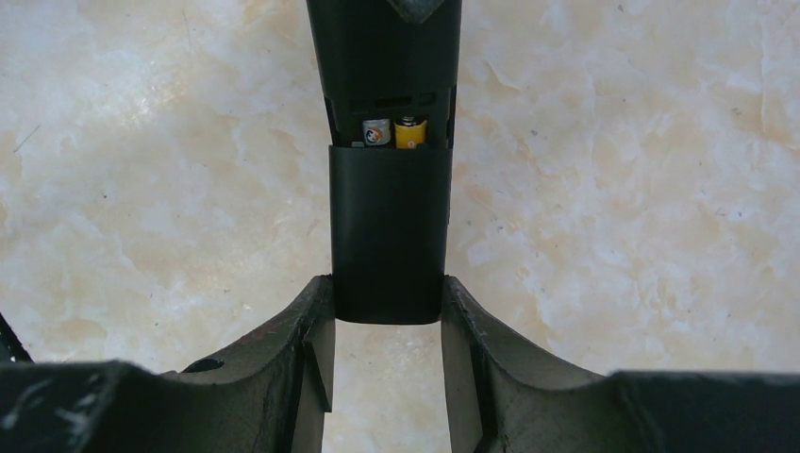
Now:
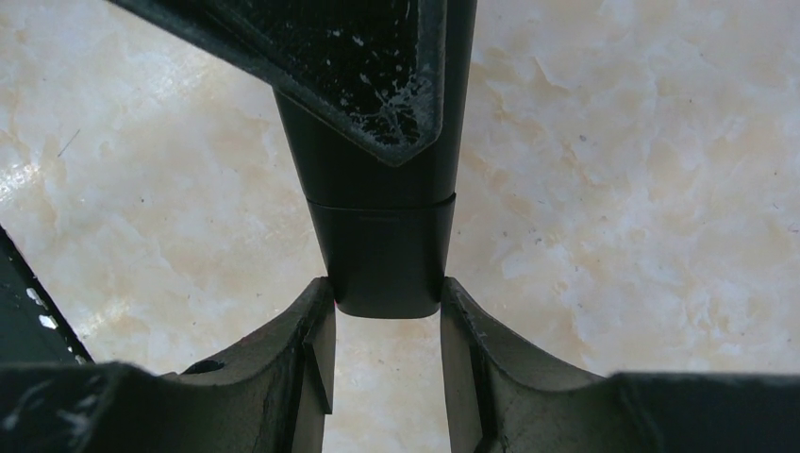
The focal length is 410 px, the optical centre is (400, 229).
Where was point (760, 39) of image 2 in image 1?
[674, 49]
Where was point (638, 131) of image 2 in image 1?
[582, 126]
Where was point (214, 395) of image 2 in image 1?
on the gripper
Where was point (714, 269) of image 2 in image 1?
[659, 251]
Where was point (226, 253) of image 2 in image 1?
[193, 248]
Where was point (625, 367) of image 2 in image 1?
[588, 349]
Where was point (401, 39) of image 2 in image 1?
moved
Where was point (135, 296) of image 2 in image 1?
[92, 298]
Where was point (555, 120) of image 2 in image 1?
[508, 116]
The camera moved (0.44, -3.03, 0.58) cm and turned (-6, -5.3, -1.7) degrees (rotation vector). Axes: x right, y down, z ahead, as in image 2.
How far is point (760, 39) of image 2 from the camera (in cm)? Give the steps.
Same point in image 1: (674, 49)
Lens distortion: small
With the camera's turn undone = (674, 49) rotated by (6, 5.3, 1.7) degrees = (757, -11)
Parallax in y = -11 - 39 = -50 px
Pixels from centre = -11 - 229 = -240 px
Depth = (focal length * move down - pixels from centre * move ahead) / parallax = (410 * (-3.03) - (-240) * 0.58) / (-50) = (-1242.3 - (-139.2)) / (-50) = -1103.1 / (-50) = 22.1 cm
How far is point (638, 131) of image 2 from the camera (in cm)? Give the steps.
Same point in image 1: (582, 126)
Lens distortion: small
With the camera's turn undone = (582, 126) rotated by (6, 5.3, 1.7) degrees = (641, 79)
Parallax in y = 79 - 131 = -52 px
Pixels from centre = 79 - 229 = -150 px
Depth = (focal length * move down - pixels from centre * move ahead) / parallax = (410 * (-3.03) - (-150) * 0.58) / (-52) = (-1242.3 - (-87)) / (-52) = -1155.3 / (-52) = 22.2 cm
